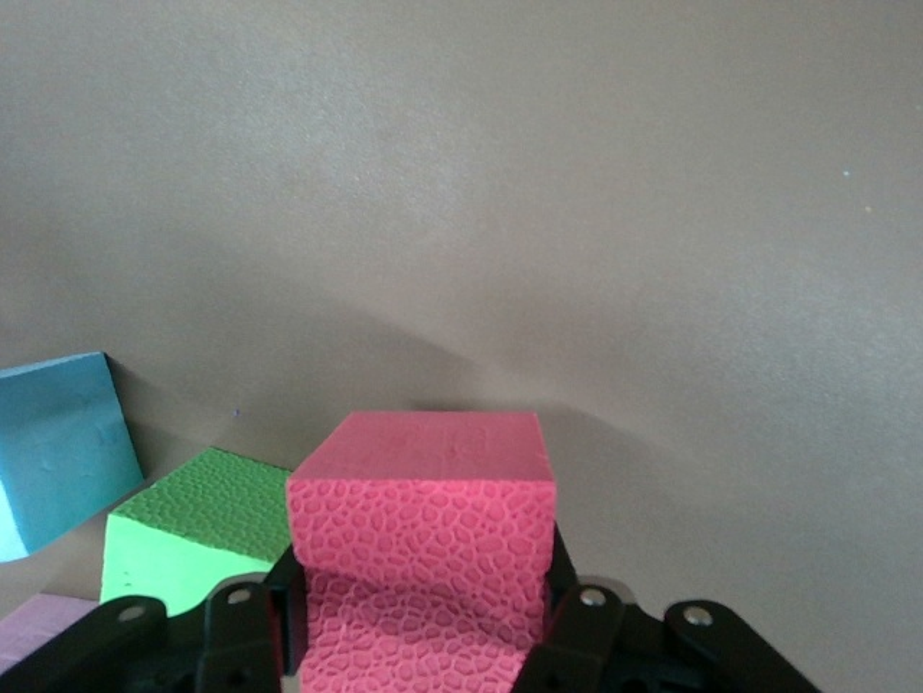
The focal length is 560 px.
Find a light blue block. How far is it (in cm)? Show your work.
Position in the image: (68, 462)
Opposite edges: (41, 362), (73, 528)
Apparent size = sqrt((73 - 41)^2 + (528 - 362)^2) = 169 px
Actual size: about 6.2 cm
Distance from the camera = focal length * actual size / apparent size = 560 * 6.2 / 169 = 20.5 cm
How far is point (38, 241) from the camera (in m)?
0.223
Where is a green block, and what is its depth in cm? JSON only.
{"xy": [209, 523], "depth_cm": 19.0}
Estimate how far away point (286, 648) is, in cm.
12.0
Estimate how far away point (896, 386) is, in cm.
20.2
